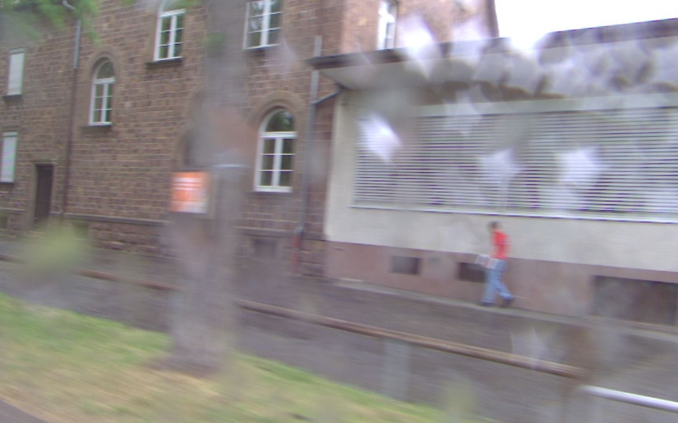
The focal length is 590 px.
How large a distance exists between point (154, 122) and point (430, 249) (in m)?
10.2

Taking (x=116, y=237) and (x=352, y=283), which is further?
(x=116, y=237)

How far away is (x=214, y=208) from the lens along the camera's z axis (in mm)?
4604

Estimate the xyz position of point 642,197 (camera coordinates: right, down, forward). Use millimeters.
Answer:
(5774, -253, 11192)

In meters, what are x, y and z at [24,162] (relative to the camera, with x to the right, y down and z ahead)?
(-11.91, -1.76, 22.50)

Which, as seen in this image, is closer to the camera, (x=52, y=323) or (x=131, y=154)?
(x=52, y=323)

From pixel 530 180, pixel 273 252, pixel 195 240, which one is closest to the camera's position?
pixel 195 240

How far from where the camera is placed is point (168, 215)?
18109 millimetres

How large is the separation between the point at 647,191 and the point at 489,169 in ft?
10.3

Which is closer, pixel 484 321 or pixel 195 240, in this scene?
pixel 195 240

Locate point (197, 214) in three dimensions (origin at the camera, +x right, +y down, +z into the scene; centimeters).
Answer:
(-107, 2, 449)

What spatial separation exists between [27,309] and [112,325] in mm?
1175

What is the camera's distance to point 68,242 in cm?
2048

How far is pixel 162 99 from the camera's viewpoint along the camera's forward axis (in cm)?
1870

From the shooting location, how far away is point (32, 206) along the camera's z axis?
2204 cm

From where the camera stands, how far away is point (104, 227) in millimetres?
19514

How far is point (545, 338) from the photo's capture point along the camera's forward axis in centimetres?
900

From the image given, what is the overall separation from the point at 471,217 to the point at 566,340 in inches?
169

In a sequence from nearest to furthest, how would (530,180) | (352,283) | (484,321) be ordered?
(484,321) → (530,180) → (352,283)

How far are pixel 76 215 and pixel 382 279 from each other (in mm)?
12012

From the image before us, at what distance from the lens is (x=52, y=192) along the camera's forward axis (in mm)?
21548

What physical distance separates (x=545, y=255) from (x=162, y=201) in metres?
11.6

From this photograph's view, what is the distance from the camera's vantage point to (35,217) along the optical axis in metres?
22.1
